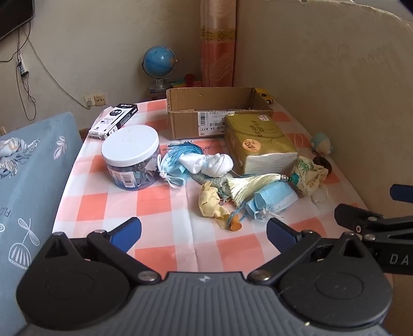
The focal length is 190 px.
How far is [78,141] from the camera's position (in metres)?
0.820

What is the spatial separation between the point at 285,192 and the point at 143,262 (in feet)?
0.745

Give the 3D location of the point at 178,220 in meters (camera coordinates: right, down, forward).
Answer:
(-0.037, 0.067, 0.269)

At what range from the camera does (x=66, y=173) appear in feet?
2.334

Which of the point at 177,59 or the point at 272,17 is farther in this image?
the point at 177,59

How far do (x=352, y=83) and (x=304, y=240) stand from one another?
1.254 feet

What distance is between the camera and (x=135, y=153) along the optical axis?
0.273 metres

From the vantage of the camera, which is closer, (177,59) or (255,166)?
(255,166)

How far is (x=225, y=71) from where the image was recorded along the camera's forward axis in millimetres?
888

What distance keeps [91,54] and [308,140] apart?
1.360 meters

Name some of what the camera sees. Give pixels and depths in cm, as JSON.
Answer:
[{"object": "jar", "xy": [132, 157], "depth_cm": 26.6}]

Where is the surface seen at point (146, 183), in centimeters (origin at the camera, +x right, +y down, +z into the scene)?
(-9.6, 1.7, 30.9)

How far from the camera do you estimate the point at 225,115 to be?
373 mm

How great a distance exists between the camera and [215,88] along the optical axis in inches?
18.14

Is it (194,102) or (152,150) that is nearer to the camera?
(152,150)

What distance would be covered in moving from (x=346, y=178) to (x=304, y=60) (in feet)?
1.052

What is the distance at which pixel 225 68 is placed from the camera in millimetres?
877

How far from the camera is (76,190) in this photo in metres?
0.306
